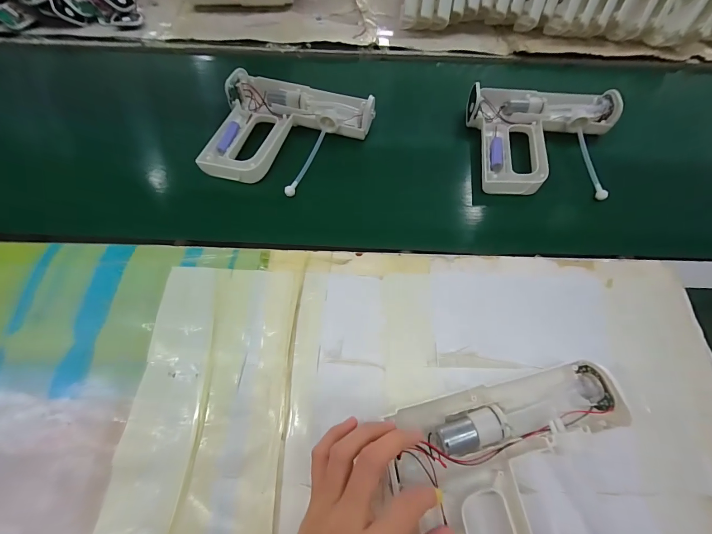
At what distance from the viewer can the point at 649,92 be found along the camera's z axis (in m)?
0.684

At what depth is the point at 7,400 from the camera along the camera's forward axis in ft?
1.001

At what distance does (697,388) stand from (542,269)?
181 millimetres

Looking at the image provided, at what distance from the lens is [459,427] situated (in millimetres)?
272

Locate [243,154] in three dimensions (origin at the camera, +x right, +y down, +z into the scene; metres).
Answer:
(-0.158, -0.157, 0.454)

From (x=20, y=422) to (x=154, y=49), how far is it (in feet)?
1.967

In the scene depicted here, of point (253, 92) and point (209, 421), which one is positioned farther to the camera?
point (253, 92)

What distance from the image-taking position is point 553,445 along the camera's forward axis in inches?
10.60

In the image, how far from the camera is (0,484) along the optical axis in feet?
0.924

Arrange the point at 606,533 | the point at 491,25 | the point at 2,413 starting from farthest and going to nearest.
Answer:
the point at 491,25, the point at 2,413, the point at 606,533

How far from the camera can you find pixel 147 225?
4.487 feet

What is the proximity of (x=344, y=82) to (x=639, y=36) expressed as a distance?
1.885 feet

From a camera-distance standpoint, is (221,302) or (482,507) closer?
(482,507)

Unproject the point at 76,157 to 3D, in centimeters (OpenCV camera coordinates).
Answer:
(-90.0, -35.3, 104.6)

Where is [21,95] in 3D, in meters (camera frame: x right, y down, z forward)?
(-0.817, -0.420, 0.794)

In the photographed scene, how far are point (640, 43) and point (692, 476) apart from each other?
2.450 ft

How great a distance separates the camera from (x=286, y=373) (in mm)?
320

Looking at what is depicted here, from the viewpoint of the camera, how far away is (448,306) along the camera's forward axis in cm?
36.1

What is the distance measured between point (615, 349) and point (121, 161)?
1635 millimetres

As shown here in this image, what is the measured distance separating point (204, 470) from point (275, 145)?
15.21 inches

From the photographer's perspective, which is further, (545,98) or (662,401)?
(545,98)

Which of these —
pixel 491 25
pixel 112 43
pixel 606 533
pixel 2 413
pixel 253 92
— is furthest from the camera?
pixel 491 25

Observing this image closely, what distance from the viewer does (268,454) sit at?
290 mm
